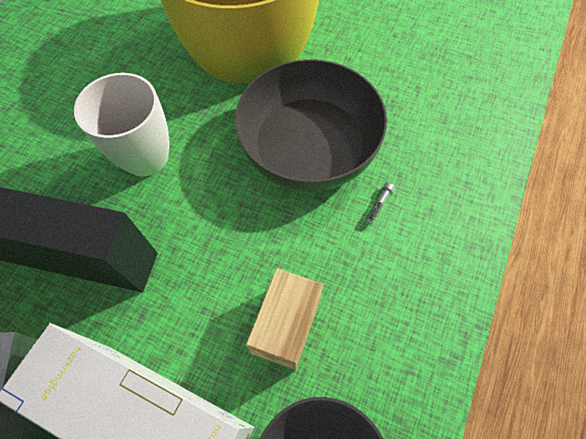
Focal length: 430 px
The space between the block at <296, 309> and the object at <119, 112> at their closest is 16.3 cm.
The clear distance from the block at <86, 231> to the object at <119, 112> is 6.3 cm.
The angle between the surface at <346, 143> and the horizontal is 0 deg.
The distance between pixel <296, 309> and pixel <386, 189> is 15.9 cm.
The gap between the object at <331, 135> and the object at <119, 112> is 6.5 cm.
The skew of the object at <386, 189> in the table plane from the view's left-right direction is 58 deg.
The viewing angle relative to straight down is 25 deg.
